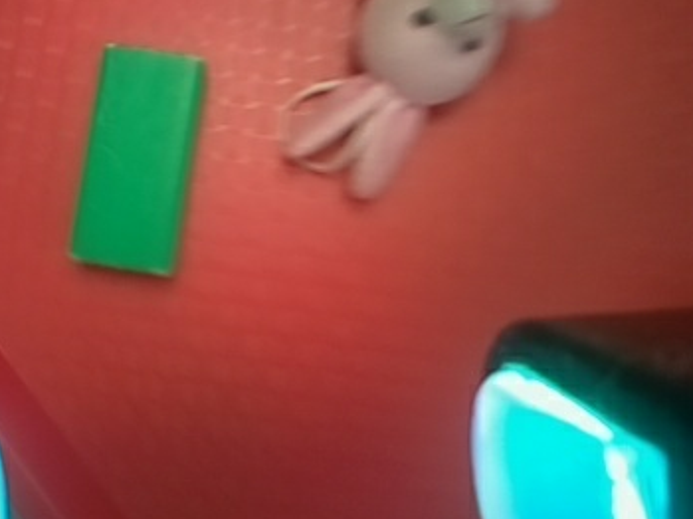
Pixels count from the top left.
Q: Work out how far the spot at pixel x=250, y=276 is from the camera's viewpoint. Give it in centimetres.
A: Approximately 19.1 cm.
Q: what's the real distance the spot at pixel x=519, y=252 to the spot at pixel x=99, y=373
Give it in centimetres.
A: Approximately 12.9 cm.
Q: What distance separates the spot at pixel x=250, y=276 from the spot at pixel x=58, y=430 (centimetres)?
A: Approximately 7.2 cm.
